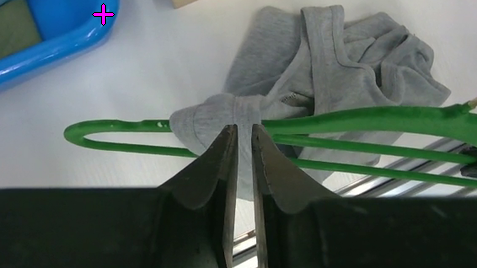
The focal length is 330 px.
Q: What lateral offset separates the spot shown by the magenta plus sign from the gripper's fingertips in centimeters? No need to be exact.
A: 12 centimeters to the left
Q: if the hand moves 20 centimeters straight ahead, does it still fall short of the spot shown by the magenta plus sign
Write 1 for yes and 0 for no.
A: 0
